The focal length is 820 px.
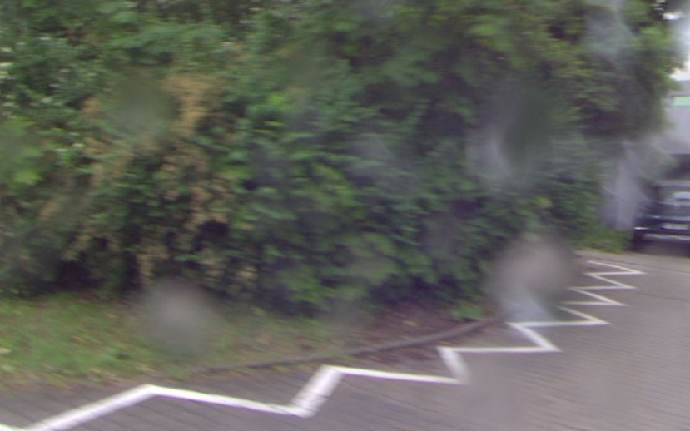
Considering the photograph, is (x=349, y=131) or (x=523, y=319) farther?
(x=523, y=319)

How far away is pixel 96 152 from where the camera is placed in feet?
22.3

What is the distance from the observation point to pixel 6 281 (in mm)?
7271

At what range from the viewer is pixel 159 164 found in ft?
20.7

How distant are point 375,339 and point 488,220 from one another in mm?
1978

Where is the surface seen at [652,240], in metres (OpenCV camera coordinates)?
(6.43, 0.49, 16.47)

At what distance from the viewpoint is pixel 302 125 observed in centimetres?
656

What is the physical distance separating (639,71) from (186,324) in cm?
692

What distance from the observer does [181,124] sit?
6.27 meters

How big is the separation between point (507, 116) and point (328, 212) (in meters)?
2.64

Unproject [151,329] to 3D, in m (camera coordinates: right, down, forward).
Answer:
(-1.48, 0.86, 6.67)

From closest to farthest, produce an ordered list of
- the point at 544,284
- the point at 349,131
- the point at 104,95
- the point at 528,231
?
the point at 349,131
the point at 104,95
the point at 528,231
the point at 544,284

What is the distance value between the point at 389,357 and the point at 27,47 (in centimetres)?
384

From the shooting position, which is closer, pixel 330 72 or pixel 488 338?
pixel 330 72

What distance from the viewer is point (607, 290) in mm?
10321

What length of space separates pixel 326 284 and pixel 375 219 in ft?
2.61

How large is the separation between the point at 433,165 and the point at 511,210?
162cm

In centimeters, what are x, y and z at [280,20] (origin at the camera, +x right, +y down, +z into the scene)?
(-58, -175, 785)

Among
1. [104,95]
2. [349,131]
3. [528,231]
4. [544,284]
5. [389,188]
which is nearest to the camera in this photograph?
[349,131]

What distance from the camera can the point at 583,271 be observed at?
1182 cm

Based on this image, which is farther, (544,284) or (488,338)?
(544,284)

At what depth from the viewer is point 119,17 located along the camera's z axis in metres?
7.08

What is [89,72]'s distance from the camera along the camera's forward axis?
24.8 feet
